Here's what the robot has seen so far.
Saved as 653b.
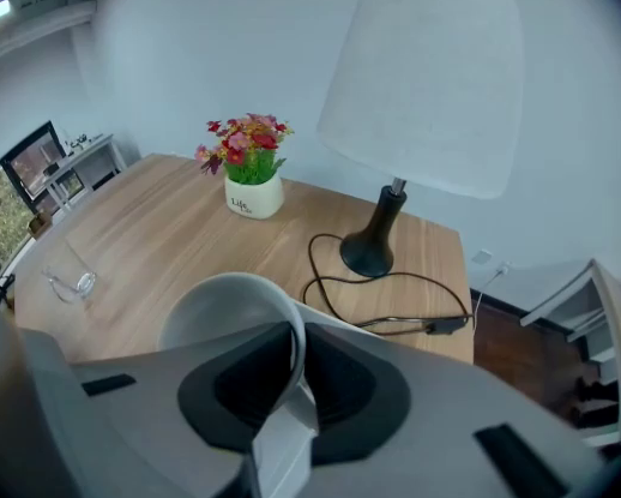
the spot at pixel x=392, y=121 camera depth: 0.096 m
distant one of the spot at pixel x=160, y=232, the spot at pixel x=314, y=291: the spot at pixel x=160, y=232
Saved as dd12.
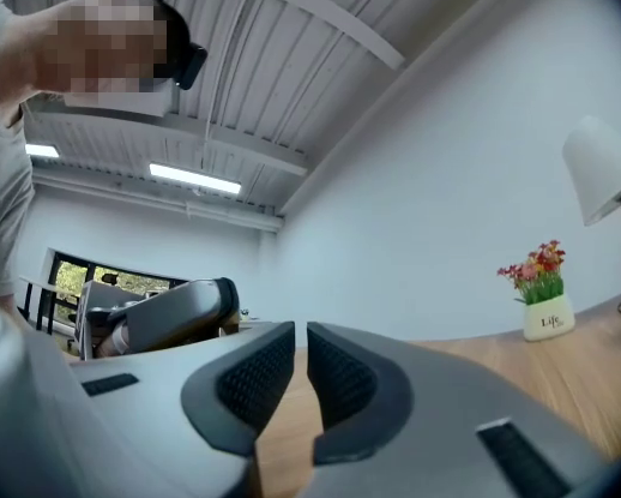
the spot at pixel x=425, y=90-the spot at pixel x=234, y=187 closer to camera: the spot at pixel x=425, y=90
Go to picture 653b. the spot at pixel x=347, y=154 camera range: 0.121 m
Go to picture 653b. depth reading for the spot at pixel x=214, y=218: 0.346 m
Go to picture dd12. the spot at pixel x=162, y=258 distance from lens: 2.523 m
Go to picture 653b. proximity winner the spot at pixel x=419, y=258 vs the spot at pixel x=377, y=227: the spot at pixel x=377, y=227
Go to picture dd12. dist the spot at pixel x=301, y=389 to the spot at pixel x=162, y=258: 3.366 m
